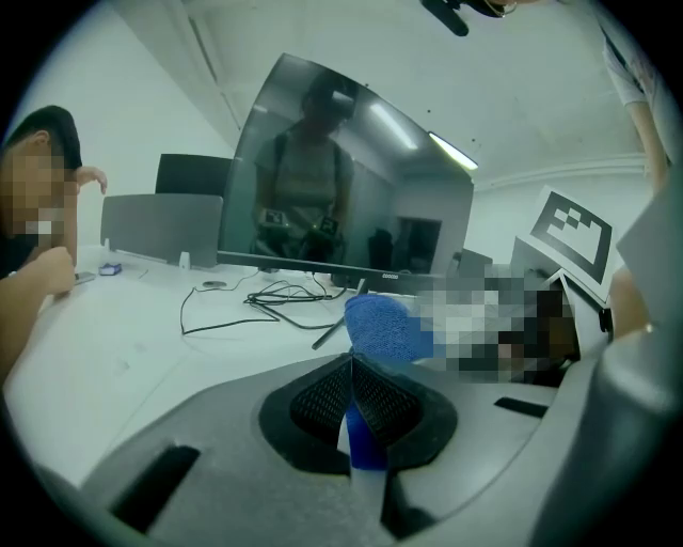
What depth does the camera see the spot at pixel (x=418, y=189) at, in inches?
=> 12.4 inches
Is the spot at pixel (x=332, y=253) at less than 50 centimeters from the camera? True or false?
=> true
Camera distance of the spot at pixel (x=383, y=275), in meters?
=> 0.316 meters
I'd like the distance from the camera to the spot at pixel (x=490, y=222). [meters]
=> 2.641 meters
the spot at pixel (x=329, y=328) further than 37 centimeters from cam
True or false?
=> false
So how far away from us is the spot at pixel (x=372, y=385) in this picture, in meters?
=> 0.075 meters
